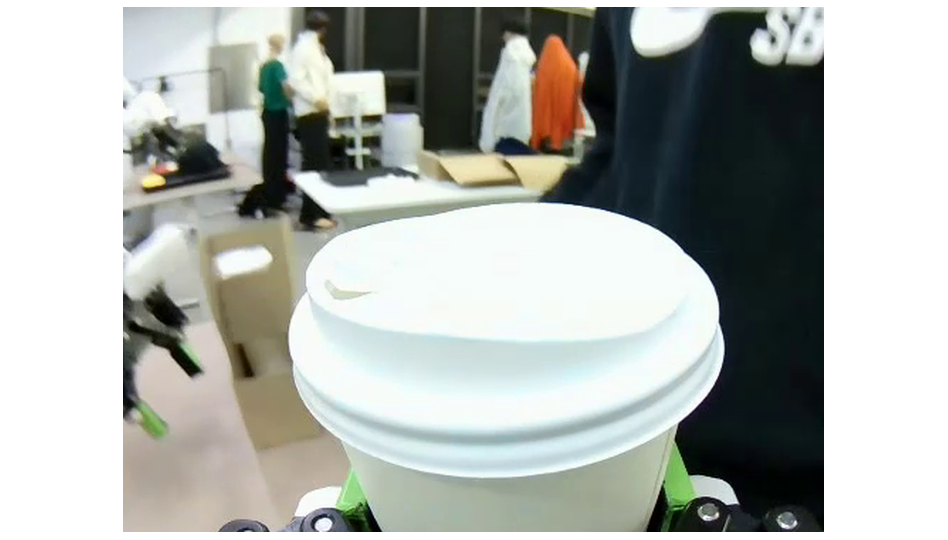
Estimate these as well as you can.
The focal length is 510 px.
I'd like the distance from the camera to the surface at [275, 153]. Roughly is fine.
4.4 m.

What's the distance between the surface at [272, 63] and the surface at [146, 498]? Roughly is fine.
4.6 m.

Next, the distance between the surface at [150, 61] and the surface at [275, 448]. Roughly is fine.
6.2 m.

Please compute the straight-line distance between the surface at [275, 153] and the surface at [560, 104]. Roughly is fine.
2.6 m.

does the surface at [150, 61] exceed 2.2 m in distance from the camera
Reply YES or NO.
YES.

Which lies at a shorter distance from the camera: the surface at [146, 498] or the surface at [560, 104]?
The surface at [146, 498].

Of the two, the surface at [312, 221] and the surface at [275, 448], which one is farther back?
The surface at [312, 221].

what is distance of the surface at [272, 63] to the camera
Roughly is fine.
4.3 m.

